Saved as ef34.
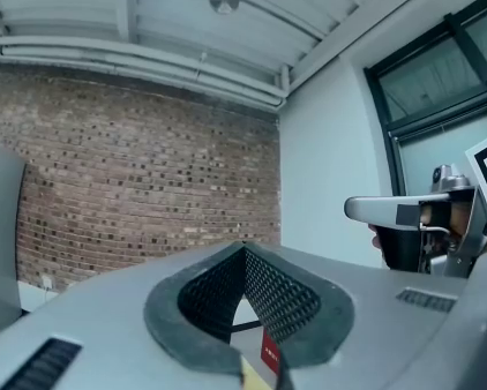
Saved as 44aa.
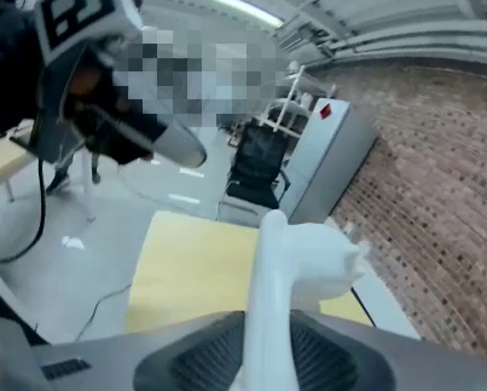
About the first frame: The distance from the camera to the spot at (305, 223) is 1.7 m.
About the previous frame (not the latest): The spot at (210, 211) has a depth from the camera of 1.7 m.
